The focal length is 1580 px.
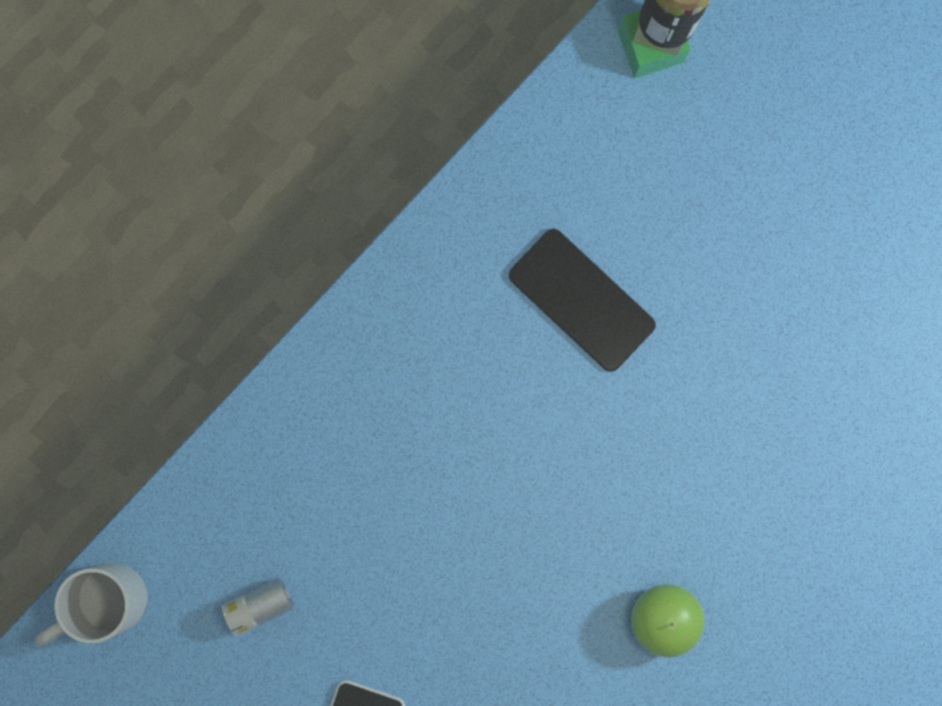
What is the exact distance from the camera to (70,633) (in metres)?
1.44

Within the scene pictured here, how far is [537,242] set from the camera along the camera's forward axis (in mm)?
1539

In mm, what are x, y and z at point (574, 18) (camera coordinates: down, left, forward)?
(-472, -146, 2227)

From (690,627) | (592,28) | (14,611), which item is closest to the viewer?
(690,627)

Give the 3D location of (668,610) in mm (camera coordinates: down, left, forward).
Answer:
(239, -183, 1462)

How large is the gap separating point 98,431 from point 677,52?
1.07 meters

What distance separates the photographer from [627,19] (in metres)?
1.51

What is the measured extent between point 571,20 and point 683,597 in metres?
1.03

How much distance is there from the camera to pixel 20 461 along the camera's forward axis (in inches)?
86.05

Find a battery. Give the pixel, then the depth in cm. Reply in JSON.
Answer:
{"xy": [258, 607], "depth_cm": 149.0}

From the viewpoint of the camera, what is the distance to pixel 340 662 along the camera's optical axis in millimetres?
1519

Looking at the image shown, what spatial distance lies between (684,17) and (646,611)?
542 millimetres

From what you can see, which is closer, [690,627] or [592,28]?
[690,627]

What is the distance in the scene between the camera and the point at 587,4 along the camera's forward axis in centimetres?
222.8

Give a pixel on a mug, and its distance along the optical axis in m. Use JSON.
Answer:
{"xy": [97, 604], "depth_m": 1.519}

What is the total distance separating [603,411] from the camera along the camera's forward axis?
1.53 metres

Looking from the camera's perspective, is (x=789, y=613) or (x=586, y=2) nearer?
(x=789, y=613)

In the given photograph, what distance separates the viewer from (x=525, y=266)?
1.54m

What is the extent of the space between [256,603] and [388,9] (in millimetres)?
1035
